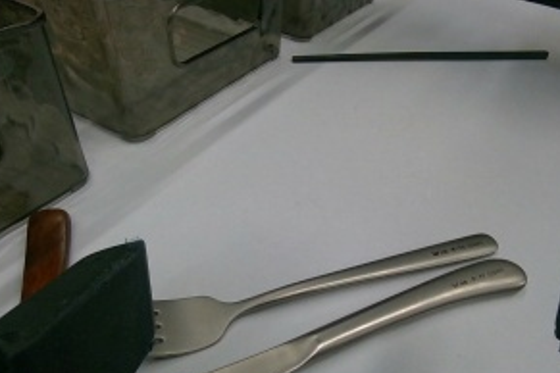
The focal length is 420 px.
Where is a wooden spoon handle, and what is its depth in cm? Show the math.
Position in the image: (49, 222)
Endpoints: (25, 253), (67, 257)
Size in the image = √((67 − 25)² + (257 − 253)²) = 42 px
Real size ≈ 1.6 cm
Depth = focal length × real size / size in the image = 420 × 1.6 / 42 = 16.0 cm
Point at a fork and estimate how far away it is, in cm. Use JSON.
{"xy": [193, 320], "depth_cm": 15.9}
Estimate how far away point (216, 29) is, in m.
0.326
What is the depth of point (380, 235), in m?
0.203
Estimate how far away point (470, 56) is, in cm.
35.9
